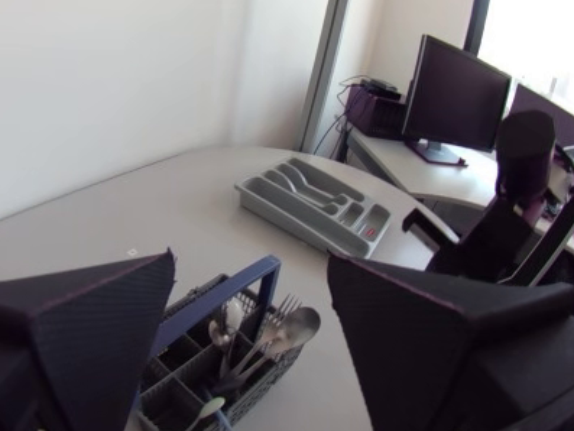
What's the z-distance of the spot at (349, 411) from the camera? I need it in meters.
approximately 0.436 meters
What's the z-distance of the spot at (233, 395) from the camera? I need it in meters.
approximately 0.363 meters
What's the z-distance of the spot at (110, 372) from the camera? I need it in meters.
approximately 0.062 meters
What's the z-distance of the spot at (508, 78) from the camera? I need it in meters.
approximately 1.342 meters
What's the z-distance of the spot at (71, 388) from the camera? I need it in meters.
approximately 0.047 meters
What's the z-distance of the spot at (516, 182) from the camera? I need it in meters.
approximately 0.226 meters
